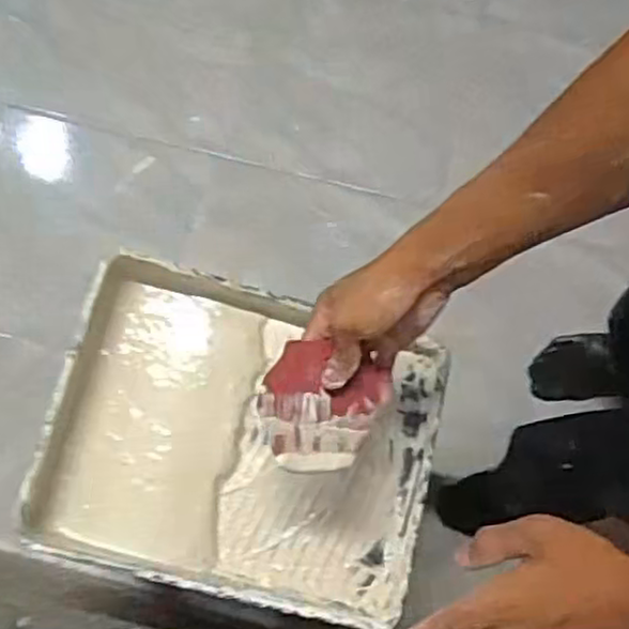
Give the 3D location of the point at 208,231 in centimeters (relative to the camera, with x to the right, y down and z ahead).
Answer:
(-17.7, -13.8, 122.0)

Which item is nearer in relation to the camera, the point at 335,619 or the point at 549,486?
the point at 335,619

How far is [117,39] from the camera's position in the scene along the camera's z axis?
50.83 inches

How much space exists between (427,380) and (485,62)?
74.5 cm

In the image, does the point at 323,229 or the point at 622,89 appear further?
the point at 323,229

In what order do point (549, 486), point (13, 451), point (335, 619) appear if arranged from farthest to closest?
point (13, 451) → point (549, 486) → point (335, 619)

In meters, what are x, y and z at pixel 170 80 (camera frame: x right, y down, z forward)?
(-0.254, -0.413, 1.282)

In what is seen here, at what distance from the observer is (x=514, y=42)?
1.27 m

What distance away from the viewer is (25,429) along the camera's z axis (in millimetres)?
1182

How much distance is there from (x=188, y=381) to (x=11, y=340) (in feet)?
1.99

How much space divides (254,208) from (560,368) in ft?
1.84

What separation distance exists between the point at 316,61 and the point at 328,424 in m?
0.91

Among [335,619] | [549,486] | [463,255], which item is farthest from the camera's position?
[549,486]

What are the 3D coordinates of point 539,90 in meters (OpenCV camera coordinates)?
(0.384, -0.382, 1.251)

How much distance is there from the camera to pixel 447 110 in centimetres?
127.5

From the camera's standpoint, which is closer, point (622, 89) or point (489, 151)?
point (622, 89)

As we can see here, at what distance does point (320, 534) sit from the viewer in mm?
720

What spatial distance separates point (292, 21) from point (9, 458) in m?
0.90

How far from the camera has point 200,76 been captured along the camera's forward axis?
1301mm

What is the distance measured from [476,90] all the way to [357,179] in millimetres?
259

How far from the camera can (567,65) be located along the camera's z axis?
1256 mm

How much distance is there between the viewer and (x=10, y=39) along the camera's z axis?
1299mm

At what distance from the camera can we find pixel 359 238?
1244 mm
